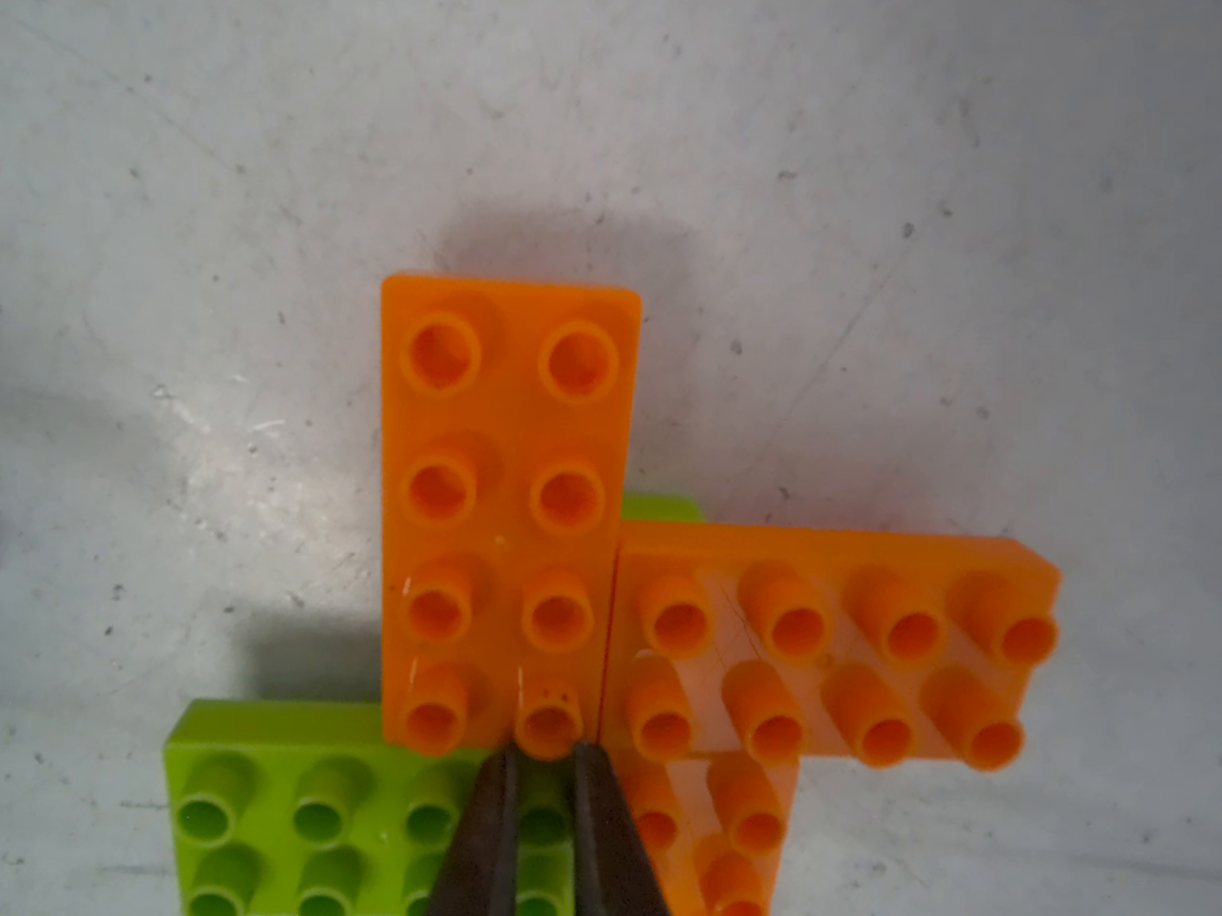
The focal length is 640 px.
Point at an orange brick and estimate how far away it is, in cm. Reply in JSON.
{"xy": [505, 362], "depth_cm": 7.7}
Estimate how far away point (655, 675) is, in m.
0.089
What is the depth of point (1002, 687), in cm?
9.4
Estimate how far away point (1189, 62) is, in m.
0.091
